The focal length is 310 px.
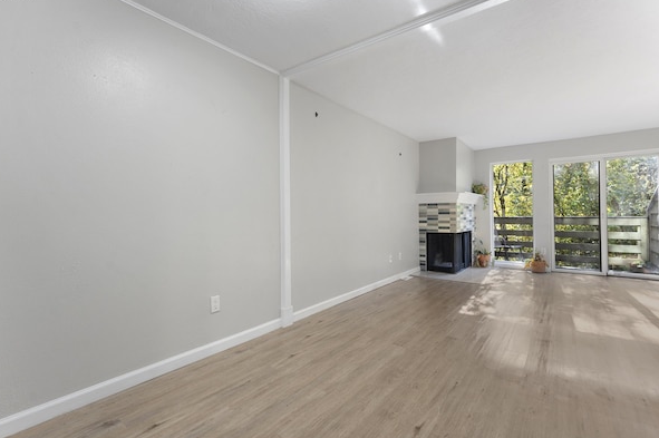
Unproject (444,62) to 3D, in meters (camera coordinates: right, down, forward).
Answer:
(1.04, -1.41, 2.80)

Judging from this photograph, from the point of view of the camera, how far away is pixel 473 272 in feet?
17.9

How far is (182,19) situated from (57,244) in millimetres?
1648

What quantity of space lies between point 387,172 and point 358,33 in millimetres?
2619

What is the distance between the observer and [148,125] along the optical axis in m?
2.11

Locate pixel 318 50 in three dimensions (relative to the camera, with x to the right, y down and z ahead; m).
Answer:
(-0.09, -1.40, 2.62)

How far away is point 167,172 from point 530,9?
8.82 ft

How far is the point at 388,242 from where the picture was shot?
4803mm

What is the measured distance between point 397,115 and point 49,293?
3.98m

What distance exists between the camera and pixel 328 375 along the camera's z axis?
6.92 feet

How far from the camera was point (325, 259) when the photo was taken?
140 inches

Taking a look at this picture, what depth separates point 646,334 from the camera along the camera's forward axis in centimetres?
263

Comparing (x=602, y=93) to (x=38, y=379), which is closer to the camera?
(x=38, y=379)

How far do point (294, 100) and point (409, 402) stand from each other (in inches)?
110

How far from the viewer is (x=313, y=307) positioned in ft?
11.1

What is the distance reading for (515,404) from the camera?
1.73 m

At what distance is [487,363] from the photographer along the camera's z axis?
2.19m

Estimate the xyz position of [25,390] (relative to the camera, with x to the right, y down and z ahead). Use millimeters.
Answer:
(-1544, 874, 1640)

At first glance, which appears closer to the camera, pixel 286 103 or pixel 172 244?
pixel 172 244

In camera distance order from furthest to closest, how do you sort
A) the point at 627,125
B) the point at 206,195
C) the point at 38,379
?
the point at 627,125 > the point at 206,195 > the point at 38,379

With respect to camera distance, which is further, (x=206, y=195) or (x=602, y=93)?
(x=602, y=93)

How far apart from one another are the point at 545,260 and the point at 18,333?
6808 mm

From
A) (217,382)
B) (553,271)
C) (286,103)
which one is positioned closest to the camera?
(217,382)
